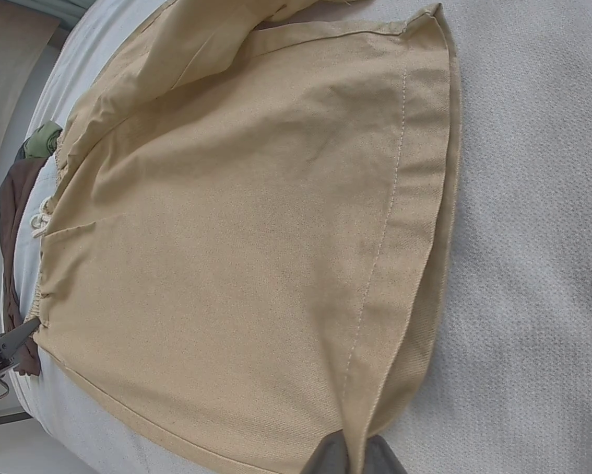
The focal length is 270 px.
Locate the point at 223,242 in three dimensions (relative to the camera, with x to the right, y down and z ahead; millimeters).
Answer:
(-40, 2, 150)

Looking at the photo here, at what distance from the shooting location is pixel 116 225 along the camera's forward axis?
0.707 feet

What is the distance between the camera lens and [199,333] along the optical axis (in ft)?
0.478

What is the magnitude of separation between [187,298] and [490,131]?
179 mm

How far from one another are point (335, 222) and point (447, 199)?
0.049 m

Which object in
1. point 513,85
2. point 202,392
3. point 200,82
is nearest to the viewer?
point 513,85

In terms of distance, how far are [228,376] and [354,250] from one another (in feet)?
0.296

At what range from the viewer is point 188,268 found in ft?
0.523

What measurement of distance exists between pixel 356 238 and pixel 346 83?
0.249ft

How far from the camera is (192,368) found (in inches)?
5.59

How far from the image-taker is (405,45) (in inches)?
4.86

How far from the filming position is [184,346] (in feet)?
0.490

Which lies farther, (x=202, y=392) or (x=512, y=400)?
(x=202, y=392)

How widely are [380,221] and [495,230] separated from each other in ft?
0.158

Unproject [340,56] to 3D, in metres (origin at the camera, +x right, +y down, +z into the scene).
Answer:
(0.020, -0.101, 0.139)

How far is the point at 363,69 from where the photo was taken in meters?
0.126

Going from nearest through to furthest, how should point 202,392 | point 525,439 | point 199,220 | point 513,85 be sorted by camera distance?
point 525,439
point 513,85
point 202,392
point 199,220

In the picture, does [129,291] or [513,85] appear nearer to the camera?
[513,85]

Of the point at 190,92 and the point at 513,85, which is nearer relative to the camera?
the point at 513,85

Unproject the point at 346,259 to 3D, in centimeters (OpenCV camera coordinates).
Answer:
(2.1, 0.9, 11.3)

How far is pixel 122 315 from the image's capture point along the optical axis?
0.615 ft

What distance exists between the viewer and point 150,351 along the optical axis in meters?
0.163
